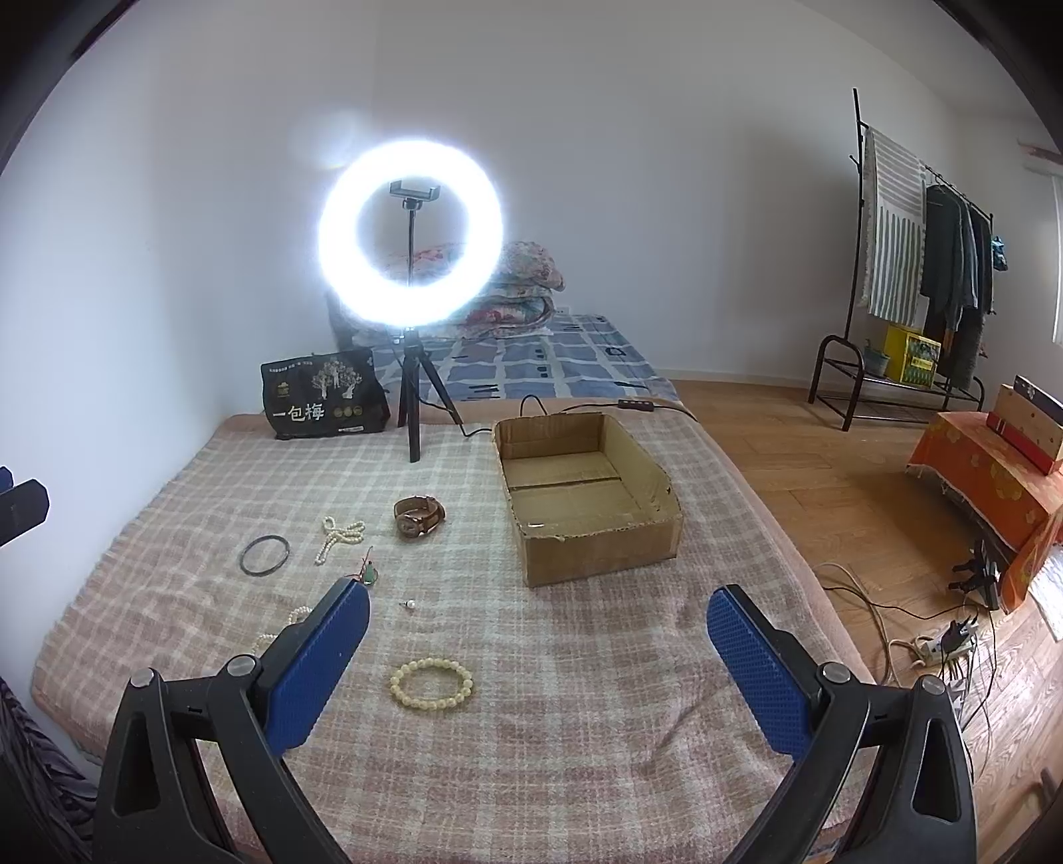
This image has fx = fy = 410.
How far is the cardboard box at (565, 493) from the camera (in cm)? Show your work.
Real span ≈ 19.3 cm
Edges: (510, 505), (667, 474)
Span in pixels = √((667 - 510)² + (505 - 474)²) = 160 px
Distance = focal length × real span / span in pixels = 410 × 19.3 / 160 = 49.5 cm
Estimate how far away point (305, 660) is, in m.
0.068
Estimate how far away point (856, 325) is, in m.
1.536
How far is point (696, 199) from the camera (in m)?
1.478
